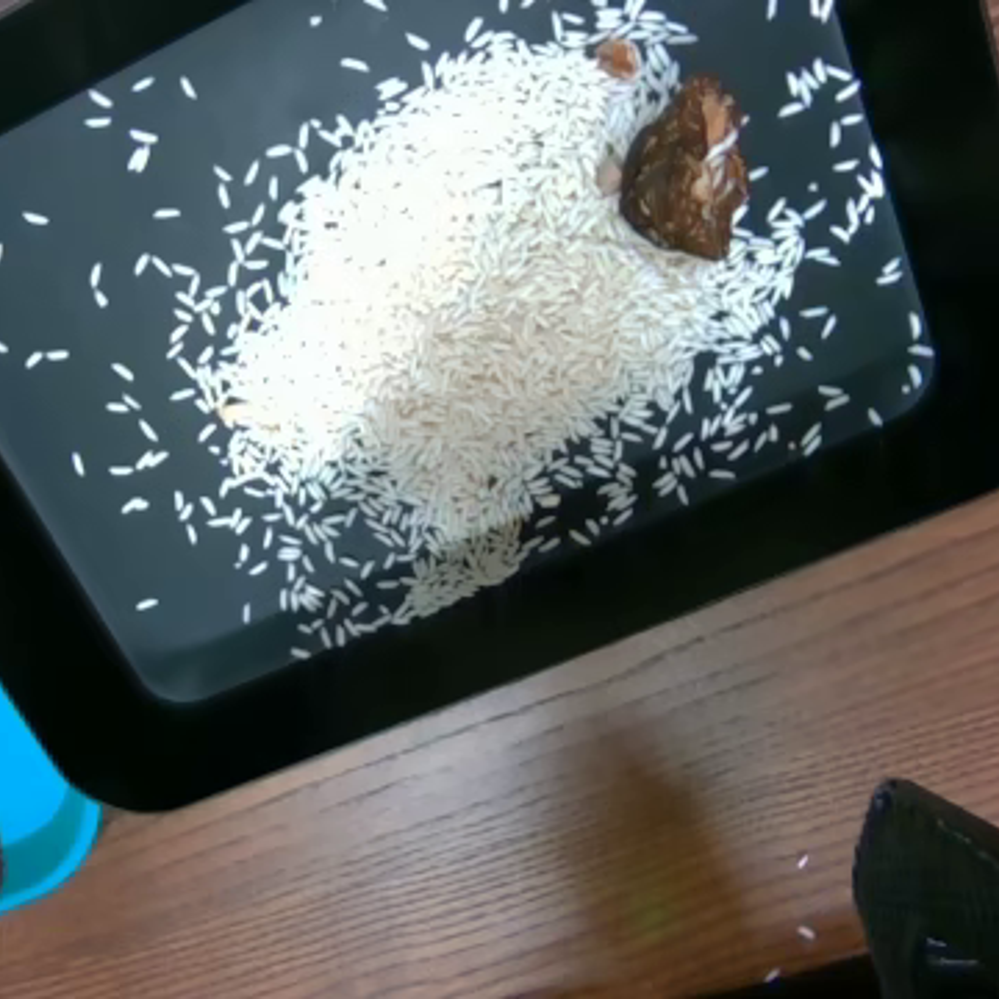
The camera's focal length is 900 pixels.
For this image, determine the depth of the small brown food scrap at <686, 181>. In centimeters, please. Roughly is fine. Answer in JSON. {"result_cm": 20}
How much is the distance from the small brown food scrap at <686, 181> to the black tray at <142, 747>? In centimeters, please. Roughly is fine. Answer in JSON. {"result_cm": 21}
Width of the small brown food scrap at <686, 181> please. In centimeters, please. Roughly is fine. Answer in JSON. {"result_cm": 3}
